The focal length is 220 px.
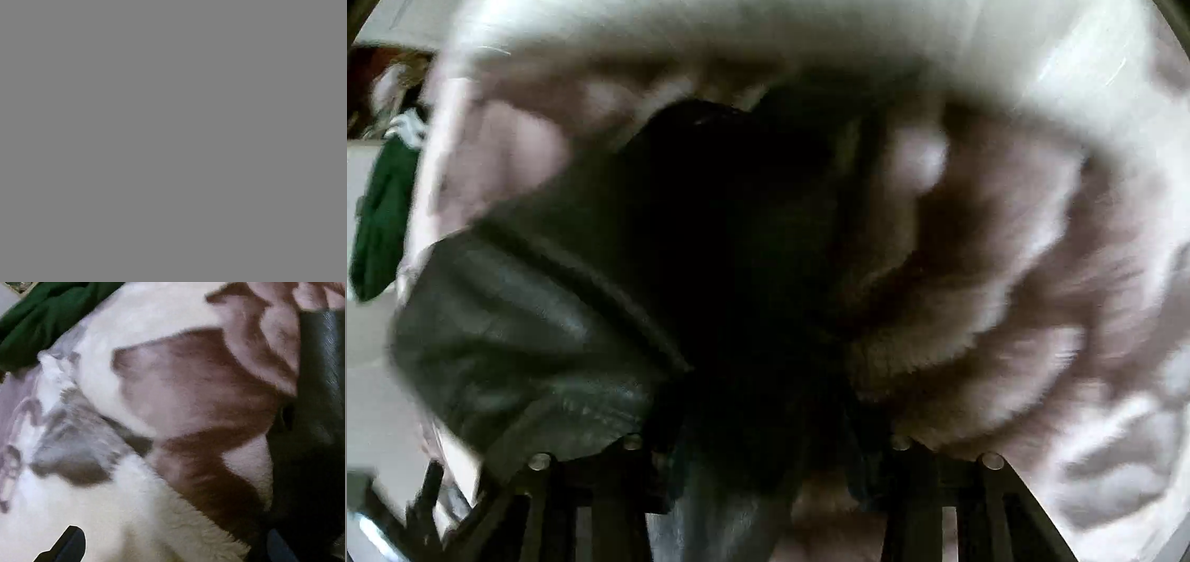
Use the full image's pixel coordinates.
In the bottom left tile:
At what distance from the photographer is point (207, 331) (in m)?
0.203

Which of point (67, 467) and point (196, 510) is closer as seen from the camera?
point (196, 510)

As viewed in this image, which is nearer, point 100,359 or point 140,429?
point 140,429

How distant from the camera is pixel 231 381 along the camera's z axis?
17.2 cm

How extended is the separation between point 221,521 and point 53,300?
0.432 meters

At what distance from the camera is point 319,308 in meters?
0.171

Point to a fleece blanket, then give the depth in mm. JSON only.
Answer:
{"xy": [172, 379], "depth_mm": 194}

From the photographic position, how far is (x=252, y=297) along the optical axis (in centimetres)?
20.4

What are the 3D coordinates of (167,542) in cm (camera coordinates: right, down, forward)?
(-0.3, 8.5, 14.2)

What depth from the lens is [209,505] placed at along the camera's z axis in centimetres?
13.9

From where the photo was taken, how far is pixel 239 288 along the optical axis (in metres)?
0.216

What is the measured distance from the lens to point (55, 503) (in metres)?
0.196

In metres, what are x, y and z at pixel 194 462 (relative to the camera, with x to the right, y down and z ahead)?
(0.016, 0.029, 0.156)

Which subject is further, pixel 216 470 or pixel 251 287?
pixel 251 287

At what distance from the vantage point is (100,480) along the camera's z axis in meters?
0.182

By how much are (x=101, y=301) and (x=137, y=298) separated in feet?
0.328

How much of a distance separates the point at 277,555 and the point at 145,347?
8.47 inches
